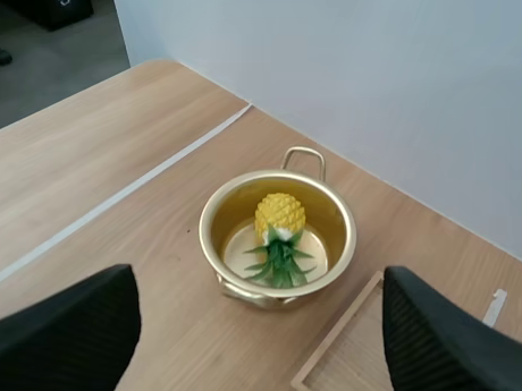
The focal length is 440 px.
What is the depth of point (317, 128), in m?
0.658
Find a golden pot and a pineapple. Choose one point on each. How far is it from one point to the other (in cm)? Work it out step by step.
Golden pot: at (228, 215), depth ≈ 51.2 cm
Pineapple: at (280, 213), depth ≈ 49.5 cm
Difference in the image plane ≈ 6.2 cm
Depth difference = 51.2 − 49.5 = 1.7 cm
Straight-line distance = √(difference in the image plane² + depth difference²) = √(6.2² + 1.7²) = 6.4 cm
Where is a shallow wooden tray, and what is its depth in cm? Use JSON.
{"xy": [344, 380], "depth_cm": 42.4}
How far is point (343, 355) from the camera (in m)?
0.441
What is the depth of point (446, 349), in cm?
7.4
